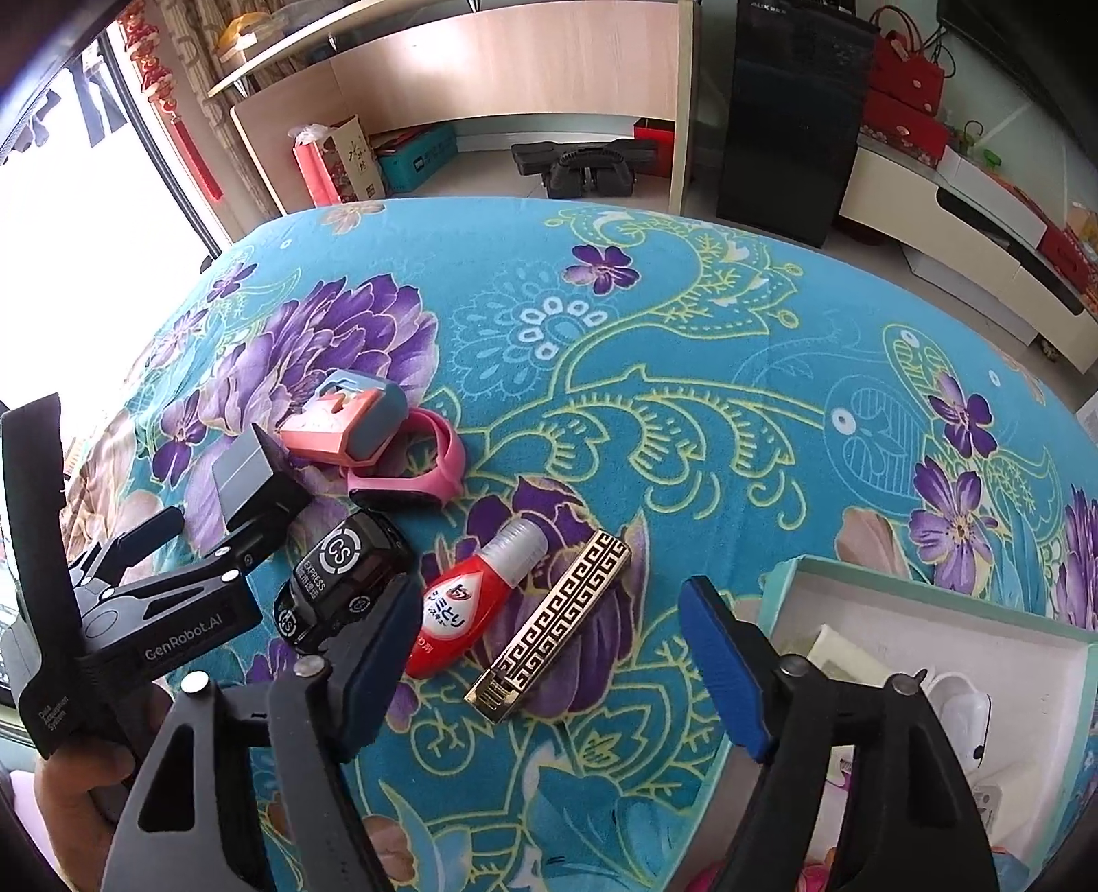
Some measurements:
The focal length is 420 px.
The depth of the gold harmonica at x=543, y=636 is 5 inches.
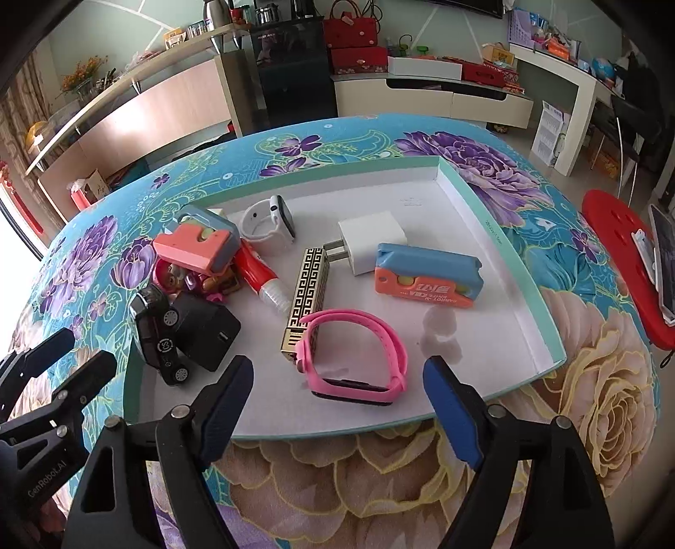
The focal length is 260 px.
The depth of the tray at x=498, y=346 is 6 inches.
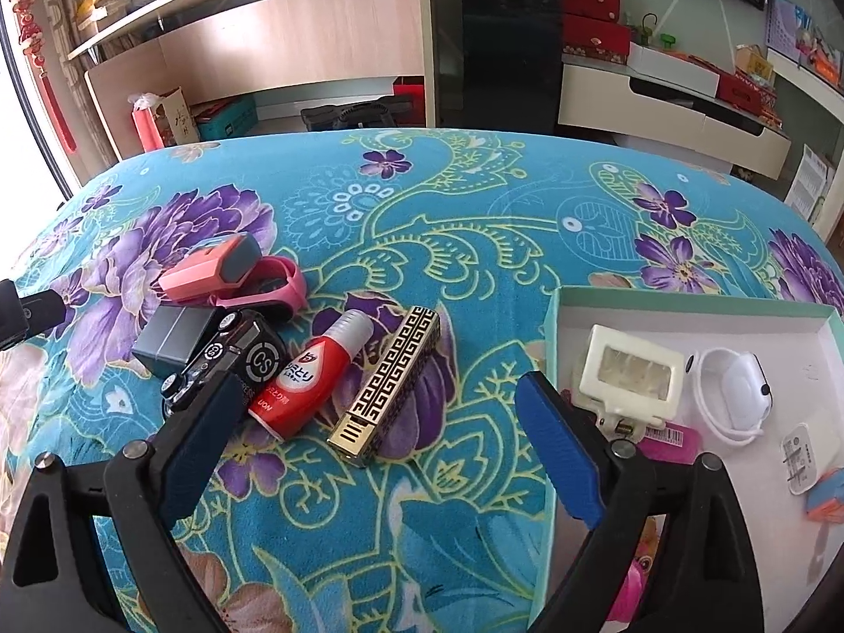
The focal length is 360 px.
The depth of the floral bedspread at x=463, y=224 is 9 inches.
